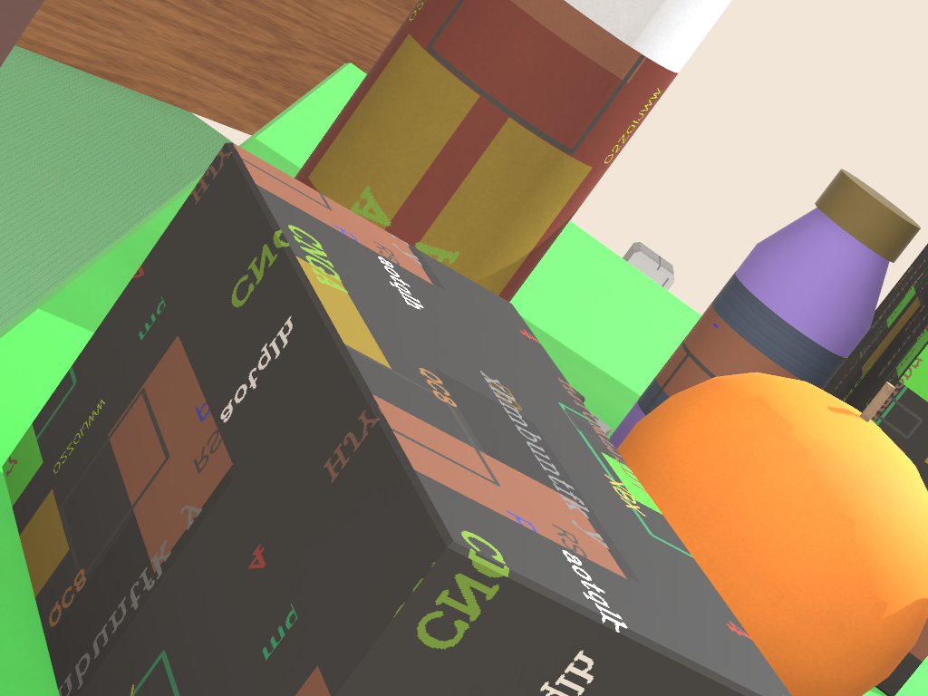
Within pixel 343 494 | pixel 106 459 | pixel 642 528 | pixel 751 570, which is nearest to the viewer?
pixel 343 494

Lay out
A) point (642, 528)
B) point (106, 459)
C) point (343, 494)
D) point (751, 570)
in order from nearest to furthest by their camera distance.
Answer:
point (343, 494) < point (642, 528) < point (106, 459) < point (751, 570)

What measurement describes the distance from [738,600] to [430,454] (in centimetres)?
21.6

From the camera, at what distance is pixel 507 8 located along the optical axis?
52.3 centimetres

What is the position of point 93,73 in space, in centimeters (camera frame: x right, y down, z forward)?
(-77.2, -57.2, 483.0)

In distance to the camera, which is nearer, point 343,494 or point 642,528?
point 343,494

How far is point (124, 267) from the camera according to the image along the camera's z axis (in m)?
0.559

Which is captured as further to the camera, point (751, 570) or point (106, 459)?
point (751, 570)

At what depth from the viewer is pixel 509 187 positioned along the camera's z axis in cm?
53.2

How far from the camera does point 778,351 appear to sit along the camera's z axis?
69.1 centimetres

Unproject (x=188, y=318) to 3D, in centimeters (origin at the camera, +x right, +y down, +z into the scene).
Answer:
(-4.5, -0.5, 37.5)

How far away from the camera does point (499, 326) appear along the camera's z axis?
0.402 metres

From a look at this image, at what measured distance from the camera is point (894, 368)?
67.3cm

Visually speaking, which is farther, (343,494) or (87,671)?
(87,671)

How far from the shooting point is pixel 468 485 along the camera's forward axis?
0.309 meters

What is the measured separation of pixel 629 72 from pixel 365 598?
25.9 cm

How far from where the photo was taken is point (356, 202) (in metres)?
0.536

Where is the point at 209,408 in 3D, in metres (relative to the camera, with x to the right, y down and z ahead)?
(-0.039, 0.009, 0.353)

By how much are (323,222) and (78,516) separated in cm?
6.3

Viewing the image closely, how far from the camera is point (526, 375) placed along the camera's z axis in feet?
1.257

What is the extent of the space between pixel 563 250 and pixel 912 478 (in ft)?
1.431

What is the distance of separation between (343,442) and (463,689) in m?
0.041
